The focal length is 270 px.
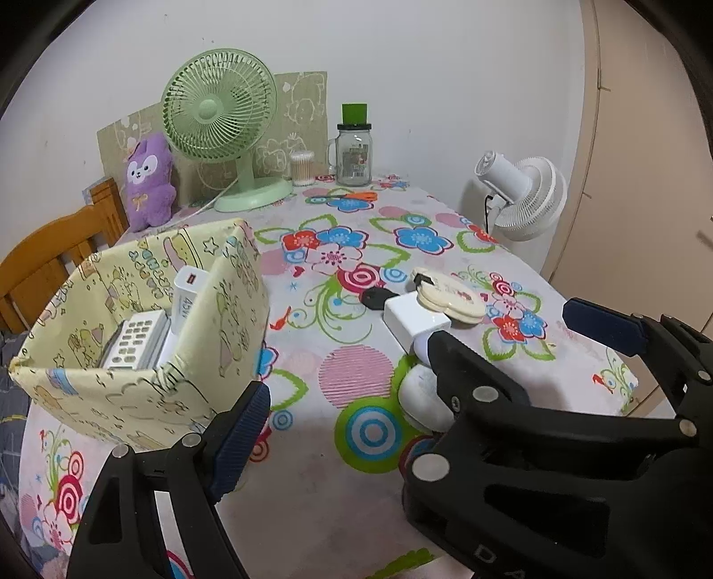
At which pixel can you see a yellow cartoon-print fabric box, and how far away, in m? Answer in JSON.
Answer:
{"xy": [134, 383], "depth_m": 0.083}

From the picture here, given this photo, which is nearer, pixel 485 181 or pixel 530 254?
pixel 485 181

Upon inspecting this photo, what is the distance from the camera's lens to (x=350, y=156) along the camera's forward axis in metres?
0.506

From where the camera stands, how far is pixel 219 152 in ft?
1.223

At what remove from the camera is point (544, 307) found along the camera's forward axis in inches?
10.32

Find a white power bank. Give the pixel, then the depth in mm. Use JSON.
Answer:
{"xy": [187, 294], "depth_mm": 172}

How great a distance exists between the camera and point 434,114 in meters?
0.600

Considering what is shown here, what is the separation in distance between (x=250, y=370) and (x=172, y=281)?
0.406 feet

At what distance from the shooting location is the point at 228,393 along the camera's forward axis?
13.3cm

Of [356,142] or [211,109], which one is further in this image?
[356,142]

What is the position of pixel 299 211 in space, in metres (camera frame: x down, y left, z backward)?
(-0.174, 0.103, -0.448)

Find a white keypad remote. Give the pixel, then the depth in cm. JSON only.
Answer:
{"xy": [134, 343], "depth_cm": 18.3}

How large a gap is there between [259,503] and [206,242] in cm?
19.8

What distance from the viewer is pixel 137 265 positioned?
192 millimetres

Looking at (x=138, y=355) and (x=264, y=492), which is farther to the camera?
(x=138, y=355)

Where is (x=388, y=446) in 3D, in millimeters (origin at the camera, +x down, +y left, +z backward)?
(88, -20, -162)

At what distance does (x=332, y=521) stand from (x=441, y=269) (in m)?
0.279

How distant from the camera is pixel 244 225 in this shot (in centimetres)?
19.1

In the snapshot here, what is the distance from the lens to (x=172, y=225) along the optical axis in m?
0.451

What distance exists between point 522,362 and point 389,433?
135mm
